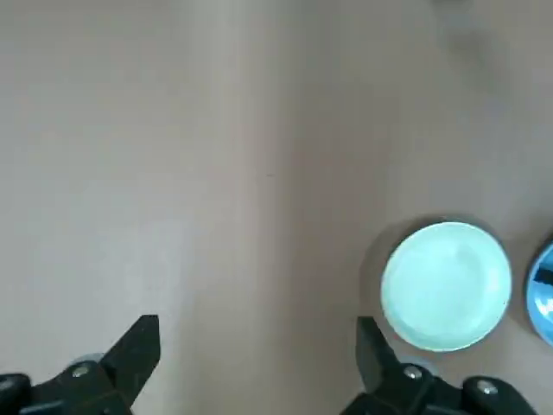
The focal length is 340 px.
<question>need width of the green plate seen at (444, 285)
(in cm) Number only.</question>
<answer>20.4</answer>
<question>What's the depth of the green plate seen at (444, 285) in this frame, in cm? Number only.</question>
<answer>51.0</answer>
